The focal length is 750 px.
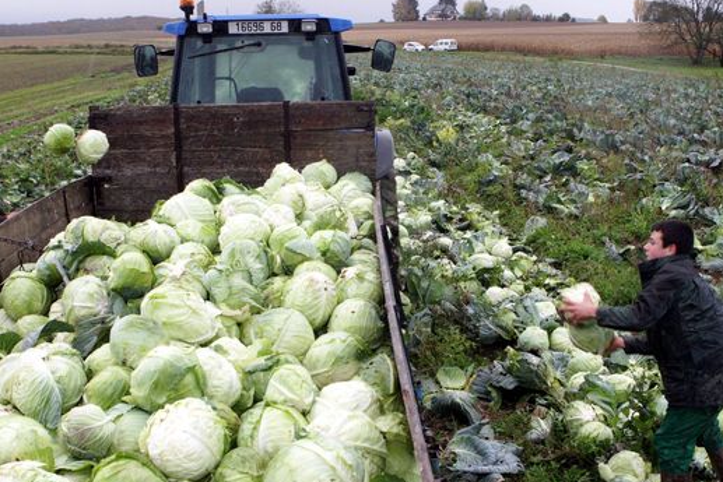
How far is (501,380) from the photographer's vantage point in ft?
16.4

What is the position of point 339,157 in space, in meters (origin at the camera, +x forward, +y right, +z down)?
(5.95, -0.18, -0.67)

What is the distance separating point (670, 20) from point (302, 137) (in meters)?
58.9

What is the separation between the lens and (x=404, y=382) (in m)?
2.75

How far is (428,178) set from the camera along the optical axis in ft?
38.5

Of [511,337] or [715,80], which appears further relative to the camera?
[715,80]

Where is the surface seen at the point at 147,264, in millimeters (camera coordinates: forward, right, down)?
(3991, -1150, 128)

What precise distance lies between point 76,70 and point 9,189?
40865 millimetres

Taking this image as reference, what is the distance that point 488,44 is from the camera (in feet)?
227

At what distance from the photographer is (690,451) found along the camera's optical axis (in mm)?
3797

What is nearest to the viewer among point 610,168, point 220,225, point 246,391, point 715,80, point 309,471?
point 309,471

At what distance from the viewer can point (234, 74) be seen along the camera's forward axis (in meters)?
7.03

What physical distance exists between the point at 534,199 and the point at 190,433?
26.1ft

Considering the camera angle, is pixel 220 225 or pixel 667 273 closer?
pixel 667 273

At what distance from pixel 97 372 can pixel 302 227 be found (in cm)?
180

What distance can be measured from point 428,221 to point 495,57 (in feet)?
164

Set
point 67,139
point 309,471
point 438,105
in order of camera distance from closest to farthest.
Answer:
point 309,471 < point 67,139 < point 438,105

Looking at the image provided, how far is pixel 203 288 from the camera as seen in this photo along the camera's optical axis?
3874mm

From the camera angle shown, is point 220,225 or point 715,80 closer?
point 220,225

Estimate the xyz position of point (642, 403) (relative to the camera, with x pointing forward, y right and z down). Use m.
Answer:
(4.27, 1.58, 0.91)

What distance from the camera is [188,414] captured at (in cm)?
273

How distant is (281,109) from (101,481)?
3.82 metres

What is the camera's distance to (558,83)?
2848 centimetres
